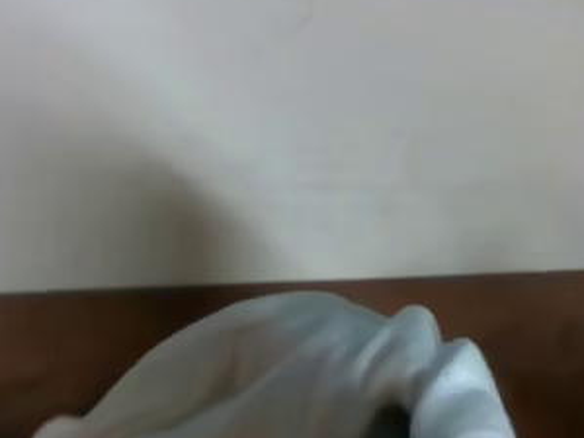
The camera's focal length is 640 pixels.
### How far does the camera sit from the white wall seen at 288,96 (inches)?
17.2

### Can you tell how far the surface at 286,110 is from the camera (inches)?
17.6

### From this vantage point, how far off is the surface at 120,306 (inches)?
22.8

